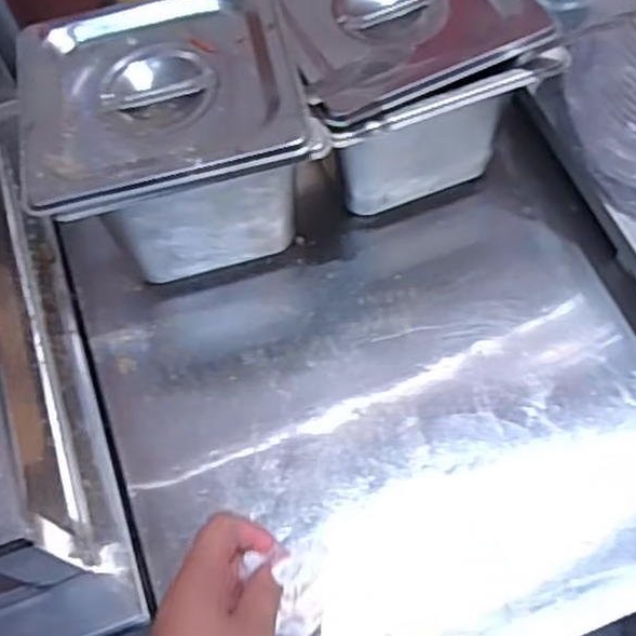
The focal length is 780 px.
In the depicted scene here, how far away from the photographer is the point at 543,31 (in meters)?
0.51

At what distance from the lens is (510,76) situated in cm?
50.0

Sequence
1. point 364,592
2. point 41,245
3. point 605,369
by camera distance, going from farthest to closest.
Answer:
1. point 41,245
2. point 605,369
3. point 364,592

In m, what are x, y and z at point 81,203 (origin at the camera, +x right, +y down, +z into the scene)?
(-0.138, -0.068, 0.457)

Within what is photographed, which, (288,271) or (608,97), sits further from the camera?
(288,271)

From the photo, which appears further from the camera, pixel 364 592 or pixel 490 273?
pixel 490 273

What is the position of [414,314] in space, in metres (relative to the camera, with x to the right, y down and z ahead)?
(0.073, -0.003, 0.585)

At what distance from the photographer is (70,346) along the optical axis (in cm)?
58.6

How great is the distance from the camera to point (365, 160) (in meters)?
0.57

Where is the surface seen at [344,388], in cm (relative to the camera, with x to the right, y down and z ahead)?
(2.0, 5.0, 56.0)

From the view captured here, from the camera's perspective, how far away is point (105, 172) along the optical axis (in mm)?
470

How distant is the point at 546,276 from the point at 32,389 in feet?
1.26

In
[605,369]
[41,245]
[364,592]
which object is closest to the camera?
[364,592]

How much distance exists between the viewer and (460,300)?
1.925 feet

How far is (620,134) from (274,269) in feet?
0.87

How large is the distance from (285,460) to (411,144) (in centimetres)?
24.2

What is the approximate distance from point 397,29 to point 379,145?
7.9 centimetres

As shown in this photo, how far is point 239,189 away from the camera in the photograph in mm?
506

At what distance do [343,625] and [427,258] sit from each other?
0.27 metres

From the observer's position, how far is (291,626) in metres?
0.40

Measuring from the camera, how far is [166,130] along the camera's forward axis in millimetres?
488

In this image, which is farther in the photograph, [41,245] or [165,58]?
[41,245]

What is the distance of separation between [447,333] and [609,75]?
0.21m
